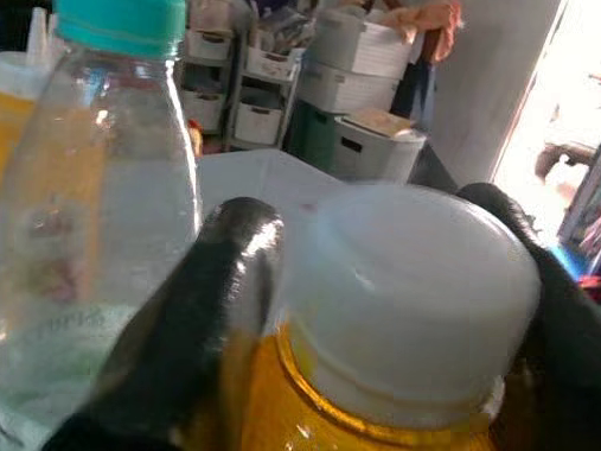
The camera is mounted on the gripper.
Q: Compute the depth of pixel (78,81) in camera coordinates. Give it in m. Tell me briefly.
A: The camera is 0.123 m from pixel (78,81).
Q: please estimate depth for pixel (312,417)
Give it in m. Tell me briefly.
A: Looks like 0.065 m.
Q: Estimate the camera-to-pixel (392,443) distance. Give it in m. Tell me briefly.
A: It's about 0.062 m away.
